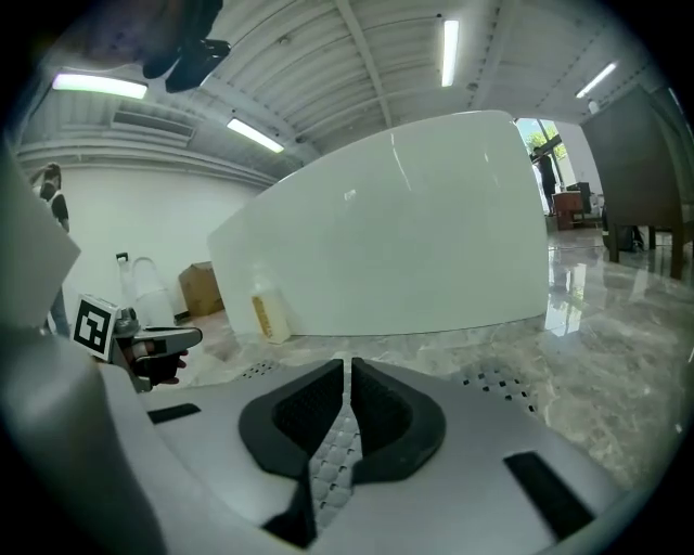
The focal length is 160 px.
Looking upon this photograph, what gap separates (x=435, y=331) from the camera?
41.1 cm

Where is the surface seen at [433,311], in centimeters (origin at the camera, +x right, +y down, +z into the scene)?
(22.3, 8.9, 40.1)

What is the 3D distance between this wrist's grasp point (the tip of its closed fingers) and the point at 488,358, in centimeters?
35.0

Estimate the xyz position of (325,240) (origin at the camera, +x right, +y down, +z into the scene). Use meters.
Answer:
(-0.066, -0.110, 0.467)

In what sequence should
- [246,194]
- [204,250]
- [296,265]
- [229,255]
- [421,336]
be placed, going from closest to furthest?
[421,336] < [296,265] < [229,255] < [204,250] < [246,194]

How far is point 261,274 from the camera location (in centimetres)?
60.0

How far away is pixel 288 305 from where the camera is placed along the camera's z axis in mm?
582

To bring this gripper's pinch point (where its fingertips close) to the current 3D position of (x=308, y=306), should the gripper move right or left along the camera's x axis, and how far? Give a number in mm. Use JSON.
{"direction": "left", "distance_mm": 130}

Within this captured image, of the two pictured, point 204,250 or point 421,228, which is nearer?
point 421,228

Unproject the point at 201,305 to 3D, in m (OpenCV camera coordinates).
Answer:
(-1.770, 0.326, 1.565)

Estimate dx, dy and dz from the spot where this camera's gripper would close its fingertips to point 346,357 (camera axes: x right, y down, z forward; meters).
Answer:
(0.001, 0.159, 0.307)

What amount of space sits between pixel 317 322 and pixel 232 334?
58.6cm

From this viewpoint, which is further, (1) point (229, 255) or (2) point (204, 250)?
(2) point (204, 250)

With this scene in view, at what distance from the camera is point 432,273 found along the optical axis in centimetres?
38.1

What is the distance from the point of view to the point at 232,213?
2.749 metres

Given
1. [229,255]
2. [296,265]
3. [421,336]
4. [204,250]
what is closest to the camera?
[421,336]

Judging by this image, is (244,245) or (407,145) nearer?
(407,145)

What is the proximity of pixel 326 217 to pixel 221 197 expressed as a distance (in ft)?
11.363

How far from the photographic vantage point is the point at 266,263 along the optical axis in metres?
0.580

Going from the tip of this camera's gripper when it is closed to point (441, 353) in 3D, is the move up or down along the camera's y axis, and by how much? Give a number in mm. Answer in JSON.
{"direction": "down", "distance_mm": 120}

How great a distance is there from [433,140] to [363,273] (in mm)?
389

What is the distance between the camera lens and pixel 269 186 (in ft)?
11.599

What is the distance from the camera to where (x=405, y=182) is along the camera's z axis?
0.353 metres

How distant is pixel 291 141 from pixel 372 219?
127.68 inches

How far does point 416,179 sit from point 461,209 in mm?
127

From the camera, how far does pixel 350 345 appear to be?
0.472 m

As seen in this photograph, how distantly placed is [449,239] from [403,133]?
0.288 m
